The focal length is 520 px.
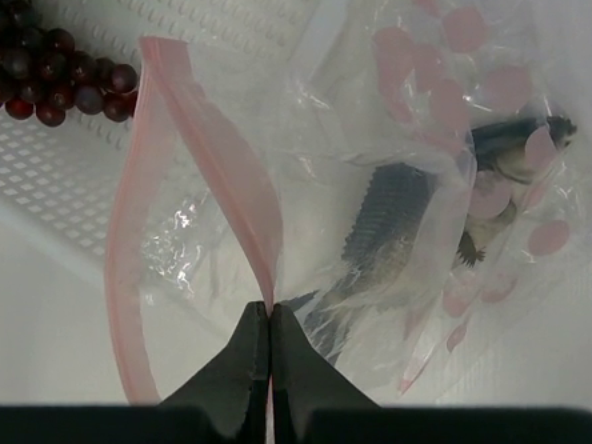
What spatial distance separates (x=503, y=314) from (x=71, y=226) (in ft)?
0.961

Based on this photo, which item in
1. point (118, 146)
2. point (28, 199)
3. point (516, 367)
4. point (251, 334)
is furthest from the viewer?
point (118, 146)

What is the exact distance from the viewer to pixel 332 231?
0.358 m

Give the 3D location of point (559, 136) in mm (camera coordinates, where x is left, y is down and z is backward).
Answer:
(-164, -53, -333)

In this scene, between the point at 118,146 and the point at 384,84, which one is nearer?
the point at 384,84

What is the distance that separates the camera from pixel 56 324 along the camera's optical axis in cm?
44.4

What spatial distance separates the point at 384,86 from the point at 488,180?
0.302 feet

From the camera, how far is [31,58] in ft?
1.137

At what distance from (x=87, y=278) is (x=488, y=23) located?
294 mm

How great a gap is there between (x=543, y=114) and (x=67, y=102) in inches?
12.54

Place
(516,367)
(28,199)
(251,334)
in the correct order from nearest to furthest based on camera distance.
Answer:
(251,334) < (28,199) < (516,367)

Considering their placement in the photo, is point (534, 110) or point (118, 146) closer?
point (534, 110)

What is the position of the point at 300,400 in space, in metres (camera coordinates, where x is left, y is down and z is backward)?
(-0.001, 0.028, -0.079)

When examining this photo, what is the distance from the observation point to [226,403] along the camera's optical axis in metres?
0.078

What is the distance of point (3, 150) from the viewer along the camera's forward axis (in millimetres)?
358

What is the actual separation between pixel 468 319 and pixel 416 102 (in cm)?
15.2

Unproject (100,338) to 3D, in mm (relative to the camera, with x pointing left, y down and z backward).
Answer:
(167, 99, -435)

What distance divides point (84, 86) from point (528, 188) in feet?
1.000

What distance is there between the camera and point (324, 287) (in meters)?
0.357

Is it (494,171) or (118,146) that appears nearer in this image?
(494,171)

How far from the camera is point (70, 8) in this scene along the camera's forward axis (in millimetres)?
392

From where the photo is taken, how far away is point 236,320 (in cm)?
40.2

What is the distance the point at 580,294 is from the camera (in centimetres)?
34.5
